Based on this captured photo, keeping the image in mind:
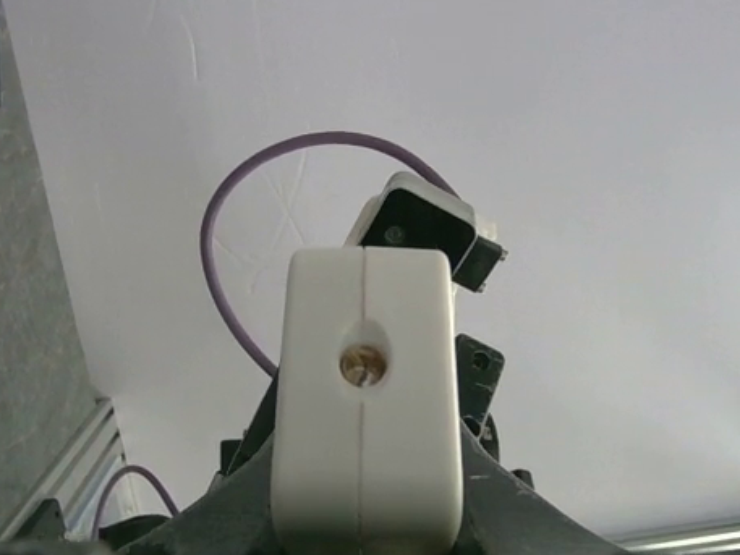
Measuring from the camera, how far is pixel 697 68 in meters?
0.776

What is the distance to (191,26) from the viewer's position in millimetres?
737

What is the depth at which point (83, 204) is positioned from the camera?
0.759m

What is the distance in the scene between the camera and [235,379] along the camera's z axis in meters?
0.821

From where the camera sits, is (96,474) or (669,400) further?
(669,400)

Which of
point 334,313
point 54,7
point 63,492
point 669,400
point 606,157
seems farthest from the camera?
point 669,400

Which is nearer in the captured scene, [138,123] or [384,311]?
[384,311]

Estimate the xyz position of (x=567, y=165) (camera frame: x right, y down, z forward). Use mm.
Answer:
(222, -124, 792)

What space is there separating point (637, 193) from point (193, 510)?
31.36 inches

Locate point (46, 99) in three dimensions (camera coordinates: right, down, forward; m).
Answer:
(-0.331, -0.181, 0.731)

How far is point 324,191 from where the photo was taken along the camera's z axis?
0.783 metres

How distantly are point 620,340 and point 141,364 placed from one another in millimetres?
570

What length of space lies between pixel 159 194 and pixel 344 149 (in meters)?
0.206

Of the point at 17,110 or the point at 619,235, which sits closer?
the point at 17,110

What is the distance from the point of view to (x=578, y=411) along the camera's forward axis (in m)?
0.861

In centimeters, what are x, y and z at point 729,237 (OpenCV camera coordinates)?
(42.4, -4.7, 81.9)

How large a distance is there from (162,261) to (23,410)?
0.235m

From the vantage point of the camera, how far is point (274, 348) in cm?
81.5

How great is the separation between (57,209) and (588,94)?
1.921 feet

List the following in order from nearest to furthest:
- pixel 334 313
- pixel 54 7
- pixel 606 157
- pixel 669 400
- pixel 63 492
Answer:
pixel 334 313 < pixel 63 492 < pixel 54 7 < pixel 606 157 < pixel 669 400

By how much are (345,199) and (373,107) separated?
103 millimetres

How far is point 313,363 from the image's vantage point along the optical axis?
86 mm

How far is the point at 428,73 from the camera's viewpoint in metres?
0.763
